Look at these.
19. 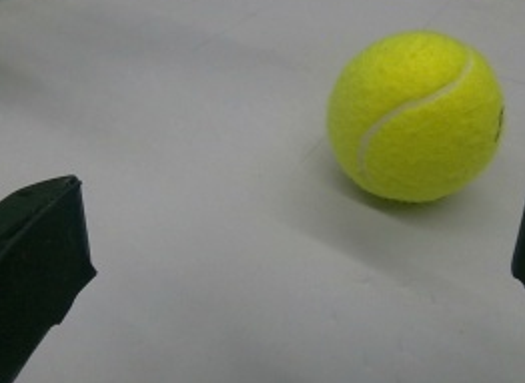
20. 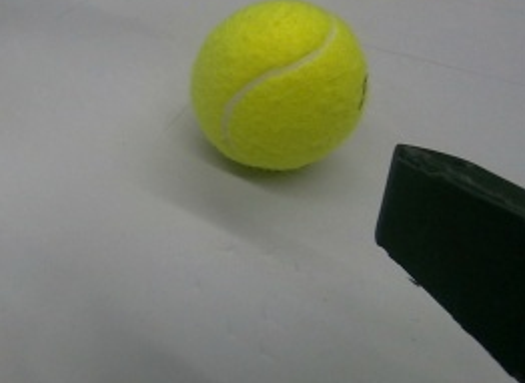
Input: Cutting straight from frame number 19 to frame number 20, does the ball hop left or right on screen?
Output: left
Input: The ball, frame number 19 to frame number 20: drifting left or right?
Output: left
